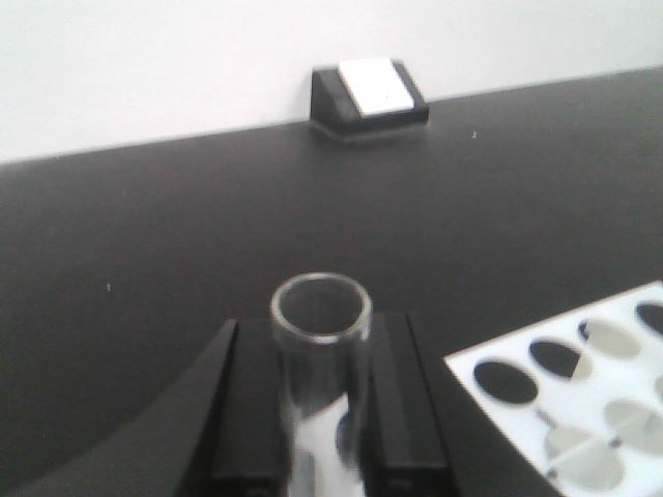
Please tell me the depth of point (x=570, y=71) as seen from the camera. 39.0 inches
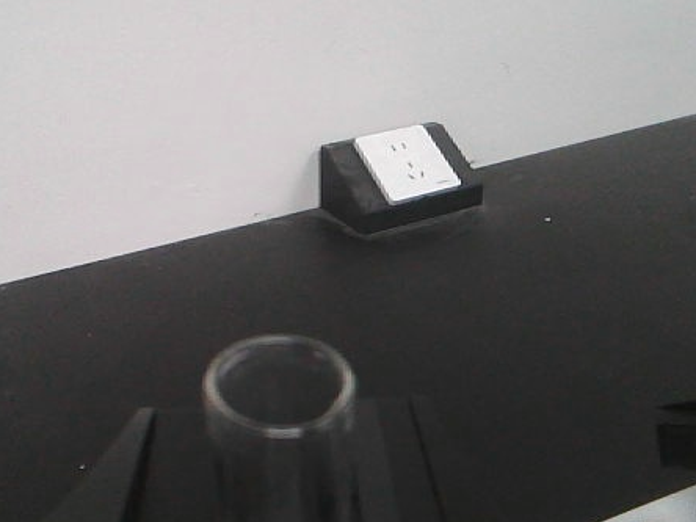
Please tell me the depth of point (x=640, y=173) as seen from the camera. 35.6 inches
